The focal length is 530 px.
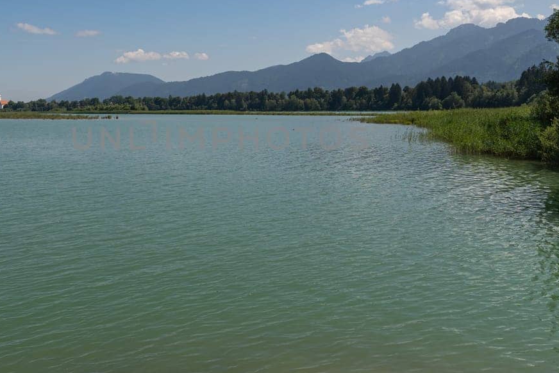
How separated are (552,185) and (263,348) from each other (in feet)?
98.4

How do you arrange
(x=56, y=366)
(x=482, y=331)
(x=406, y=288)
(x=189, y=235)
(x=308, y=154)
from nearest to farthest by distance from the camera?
1. (x=56, y=366)
2. (x=482, y=331)
3. (x=406, y=288)
4. (x=189, y=235)
5. (x=308, y=154)

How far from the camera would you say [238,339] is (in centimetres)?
1229

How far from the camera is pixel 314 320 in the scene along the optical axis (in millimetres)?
13592

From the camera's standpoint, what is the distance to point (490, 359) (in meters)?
12.0

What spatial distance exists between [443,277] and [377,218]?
26.2 ft

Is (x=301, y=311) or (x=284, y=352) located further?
(x=301, y=311)

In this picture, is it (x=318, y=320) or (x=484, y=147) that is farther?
(x=484, y=147)

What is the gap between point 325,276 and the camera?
16.9 m

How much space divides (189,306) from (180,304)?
27cm

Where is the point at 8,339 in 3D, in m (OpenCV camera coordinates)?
(-6.18, 3.49, 11.75)

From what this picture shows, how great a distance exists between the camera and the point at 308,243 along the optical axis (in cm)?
2069

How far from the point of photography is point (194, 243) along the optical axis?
19.9m

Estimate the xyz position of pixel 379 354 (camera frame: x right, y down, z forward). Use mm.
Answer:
(2039, 3511, 11950)

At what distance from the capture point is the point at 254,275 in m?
16.6

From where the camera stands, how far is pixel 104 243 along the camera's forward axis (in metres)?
19.5

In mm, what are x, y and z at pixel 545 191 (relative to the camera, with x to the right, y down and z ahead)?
(15547, 165, 33572)

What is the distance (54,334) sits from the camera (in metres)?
12.1

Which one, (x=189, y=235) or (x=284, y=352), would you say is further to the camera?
(x=189, y=235)

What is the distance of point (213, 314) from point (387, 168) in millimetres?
31773

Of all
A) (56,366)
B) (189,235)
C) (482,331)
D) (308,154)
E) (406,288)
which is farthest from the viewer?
(308,154)

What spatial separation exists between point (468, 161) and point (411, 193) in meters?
19.6

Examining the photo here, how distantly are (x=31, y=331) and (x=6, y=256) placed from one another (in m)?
6.55
